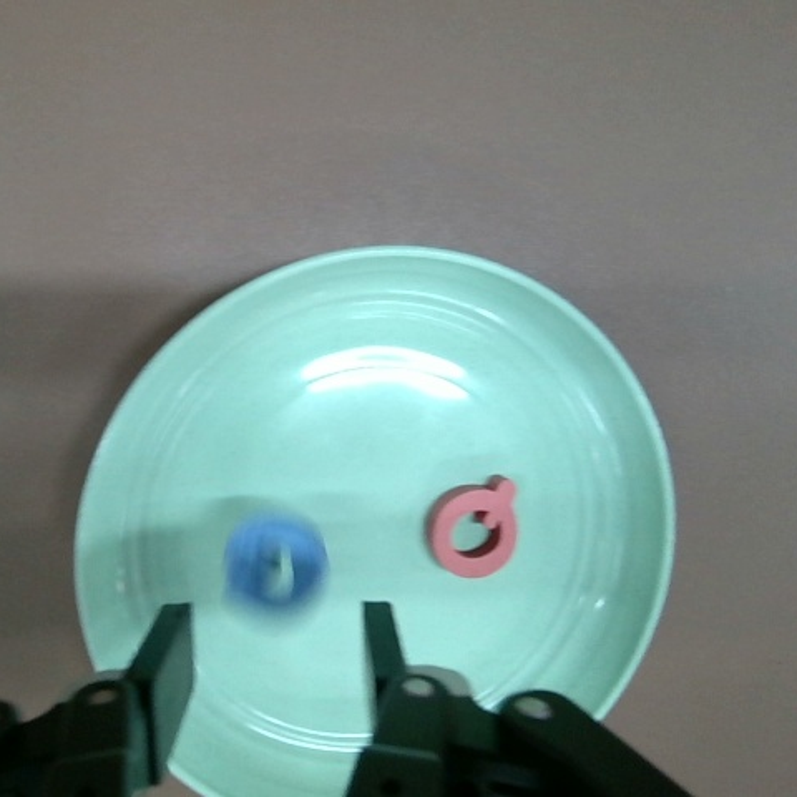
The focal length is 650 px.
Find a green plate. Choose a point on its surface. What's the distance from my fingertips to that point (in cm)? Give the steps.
Where the fingertips would meet: at (275, 635), depth: about 16.4 cm
Green plate: at (359, 382), depth: about 21.8 cm
Ahead = object depth - fingertip depth = 21.8 - 16.4 = 5.4 cm
Right of the fingertips: about 2.5 cm
Down from the fingertips: about -6.6 cm
Straight-line distance = sqrt(ahead^2 + right^2 + down^2) = sqrt(5.4^2 + 2.5^2 + (-6.6)^2) = 8.9 cm
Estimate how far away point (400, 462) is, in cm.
22.4
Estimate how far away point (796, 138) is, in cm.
23.6
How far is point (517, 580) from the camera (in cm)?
23.6
